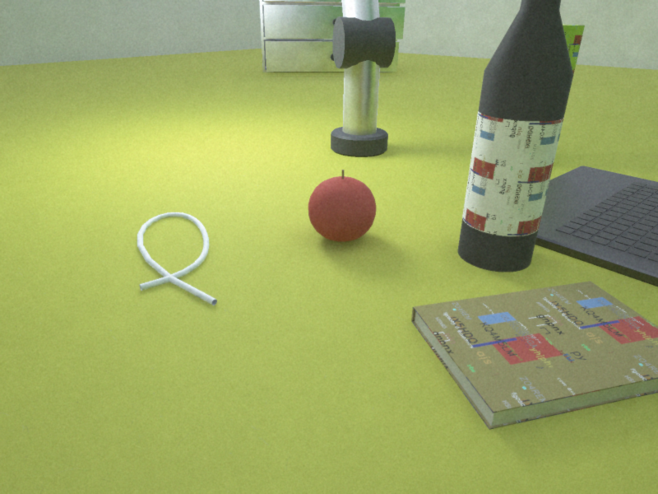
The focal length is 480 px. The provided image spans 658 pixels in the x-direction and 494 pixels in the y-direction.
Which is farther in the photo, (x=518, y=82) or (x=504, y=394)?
(x=518, y=82)

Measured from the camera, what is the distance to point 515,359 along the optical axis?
1.105 feet

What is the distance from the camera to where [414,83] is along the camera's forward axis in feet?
5.726

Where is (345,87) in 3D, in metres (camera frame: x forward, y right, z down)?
(0.835, 0.030, -0.279)

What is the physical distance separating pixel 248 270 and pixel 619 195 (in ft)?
1.696

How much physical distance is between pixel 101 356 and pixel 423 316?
249 millimetres

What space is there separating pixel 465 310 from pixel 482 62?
244.0cm

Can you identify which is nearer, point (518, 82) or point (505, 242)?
point (518, 82)

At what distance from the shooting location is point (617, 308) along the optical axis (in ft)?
1.303

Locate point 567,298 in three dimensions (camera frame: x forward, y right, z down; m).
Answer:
(0.410, 0.205, 0.044)

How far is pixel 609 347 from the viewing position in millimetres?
351

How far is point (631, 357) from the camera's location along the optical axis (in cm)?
34.0

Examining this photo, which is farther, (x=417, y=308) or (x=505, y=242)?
(x=505, y=242)

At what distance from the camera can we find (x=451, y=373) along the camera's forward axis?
34.4cm

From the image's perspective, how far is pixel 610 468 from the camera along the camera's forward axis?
0.274 m

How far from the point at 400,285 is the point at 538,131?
0.183 metres

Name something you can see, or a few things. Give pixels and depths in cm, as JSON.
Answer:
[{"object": "book", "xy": [542, 351], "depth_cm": 34.5}]

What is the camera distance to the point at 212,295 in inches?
17.15
